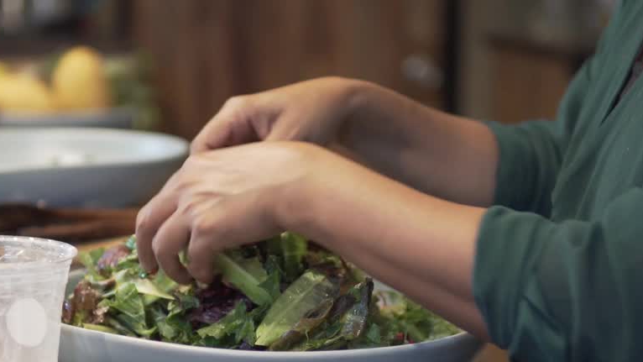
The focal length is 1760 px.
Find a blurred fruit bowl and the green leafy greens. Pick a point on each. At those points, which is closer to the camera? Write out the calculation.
Blurred fruit bowl: pixel (44, 94), depth ~ 260.0 cm
Green leafy greens: pixel (250, 301), depth ~ 137.0 cm
Comparison: 137.0 < 260.0
Closer to the camera: green leafy greens
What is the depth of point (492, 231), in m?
1.228
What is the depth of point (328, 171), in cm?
126.8
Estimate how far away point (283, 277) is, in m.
1.389
